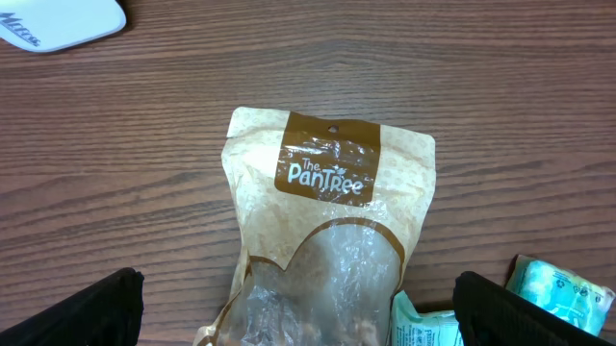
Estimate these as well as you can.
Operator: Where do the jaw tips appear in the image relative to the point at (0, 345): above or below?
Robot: In the image, the jaw tips are above the point at (0, 345).
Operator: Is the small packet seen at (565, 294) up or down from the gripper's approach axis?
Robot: You'd move down.
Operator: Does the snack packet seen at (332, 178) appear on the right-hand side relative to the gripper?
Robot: Yes
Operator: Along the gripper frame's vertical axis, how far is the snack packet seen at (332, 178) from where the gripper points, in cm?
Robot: Go 2.4 centimetres down.
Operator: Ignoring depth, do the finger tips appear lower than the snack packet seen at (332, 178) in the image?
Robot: Yes.
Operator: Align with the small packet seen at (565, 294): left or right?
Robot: For the small packet seen at (565, 294), it's right.
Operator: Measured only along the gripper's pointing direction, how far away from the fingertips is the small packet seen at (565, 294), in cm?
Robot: 7.5 centimetres.
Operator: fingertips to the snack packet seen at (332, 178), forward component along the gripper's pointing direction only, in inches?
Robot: That'd be 4.9 inches.
